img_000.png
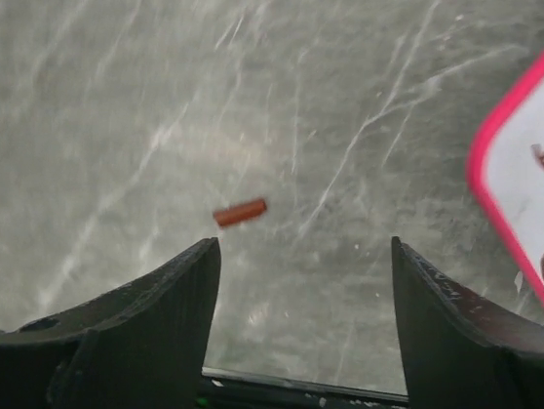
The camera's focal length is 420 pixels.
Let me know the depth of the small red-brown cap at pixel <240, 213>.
Roughly 33.0 cm.
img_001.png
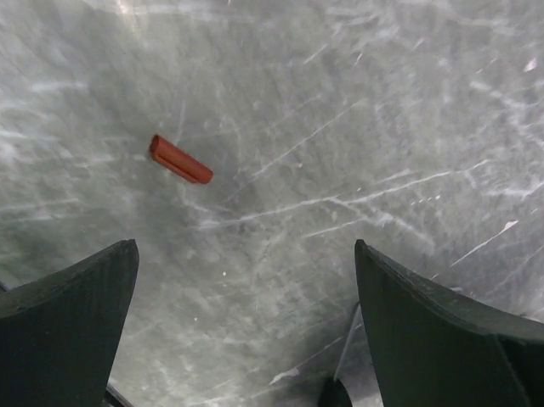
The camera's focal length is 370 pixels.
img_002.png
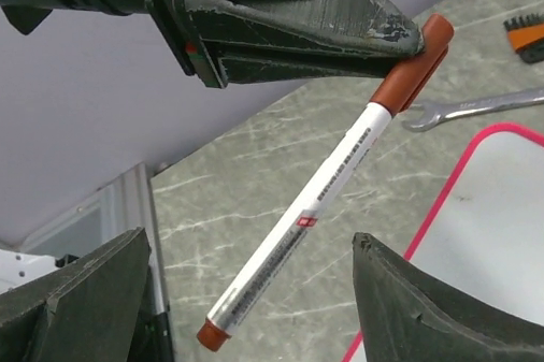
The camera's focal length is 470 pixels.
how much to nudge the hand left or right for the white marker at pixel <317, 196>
Right: 2.3 cm.
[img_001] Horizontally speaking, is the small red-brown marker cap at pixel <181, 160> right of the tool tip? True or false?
False.
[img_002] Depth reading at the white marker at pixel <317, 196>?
Roughly 15.7 cm.
